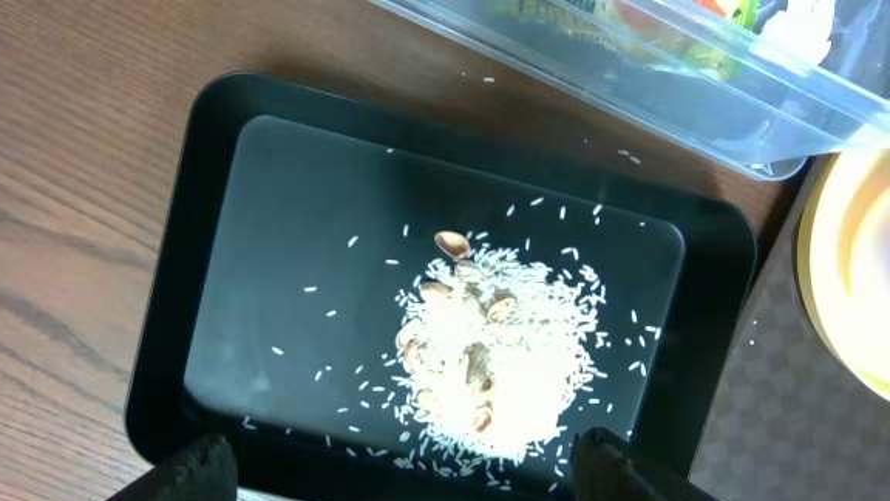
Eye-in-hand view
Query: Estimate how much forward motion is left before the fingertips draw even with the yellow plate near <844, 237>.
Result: 176 millimeters
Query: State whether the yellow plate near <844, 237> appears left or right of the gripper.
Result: right
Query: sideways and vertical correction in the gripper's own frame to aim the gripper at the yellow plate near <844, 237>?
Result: right by 236 millimeters, down by 24 millimeters
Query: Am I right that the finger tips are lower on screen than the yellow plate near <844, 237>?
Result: yes
